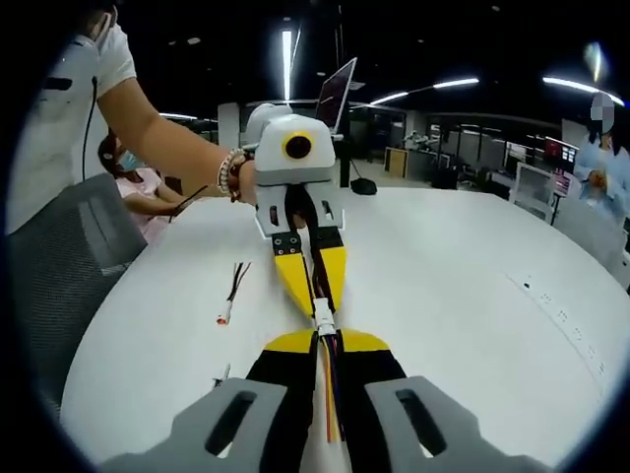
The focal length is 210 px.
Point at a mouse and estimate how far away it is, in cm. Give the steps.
Pixel: (361, 186)
Edge pixels: (350, 186), (375, 186)
Apparent size = 375 - 350 = 25 px
True size: about 6.8 cm
Depth = focal length * true size / apparent size = 210 * 6.8 / 25 = 57.1 cm
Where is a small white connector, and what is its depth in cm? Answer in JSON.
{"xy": [325, 320], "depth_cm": 12.9}
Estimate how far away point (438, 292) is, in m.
0.20
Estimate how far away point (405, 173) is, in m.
4.44
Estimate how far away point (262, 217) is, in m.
0.18
